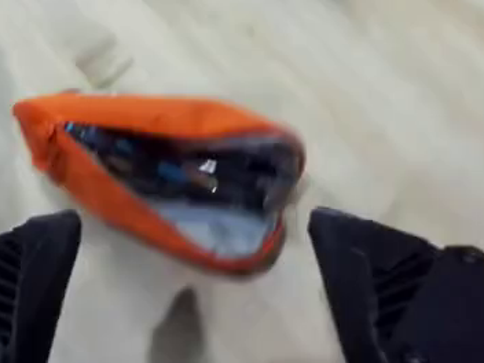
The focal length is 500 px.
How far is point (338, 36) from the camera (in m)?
0.453
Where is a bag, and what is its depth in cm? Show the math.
Position in the image: (180, 167)
Opposite edges: (15, 104), (281, 210)
Span in the image = sqrt((281 - 15)**2 + (210 - 104)**2) = 286 px
Real span ~ 22.0 cm
Depth = focal length * real span / span in the image = 500 * 22.0 / 286 = 38.5 cm
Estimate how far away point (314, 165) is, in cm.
41.8
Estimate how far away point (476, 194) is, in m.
0.394
